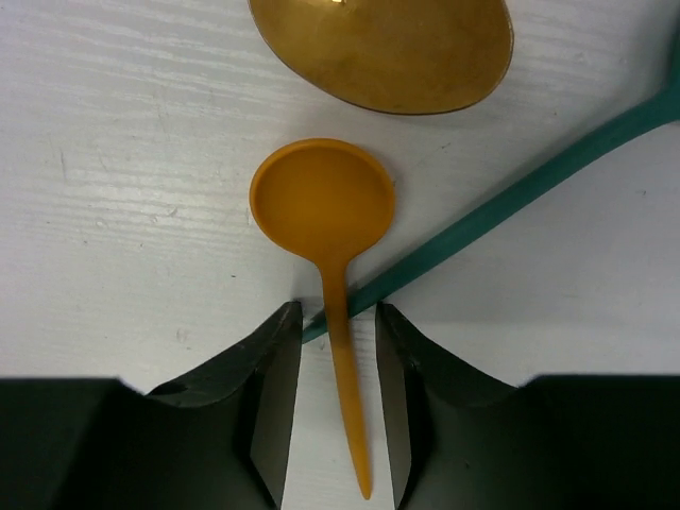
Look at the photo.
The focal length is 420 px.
Where along the depth axis is the surface at x=262, y=414, counting from the camera (inches)? No need to be exact. Leave out the unit.
3
The surface at x=262, y=414 to the surface at x=356, y=160, how far (inches)? No need to be exact. Leave out the unit.
3
How far is the surface at x=269, y=39 from the surface at x=592, y=234 (inches)? No need to be exact. Leave out the unit.
4
Let me check the distance from the surface at x=404, y=181 to the surface at x=362, y=241. I need it in inches. No need to be exact. Leave out the unit.
1
Is the surface at x=404, y=181 less than 3 inches from the camera? Answer yes or no.
no
Okay, the surface at x=269, y=39 versus the surface at x=592, y=234: which one's closer to the camera?
surface at x=269, y=39
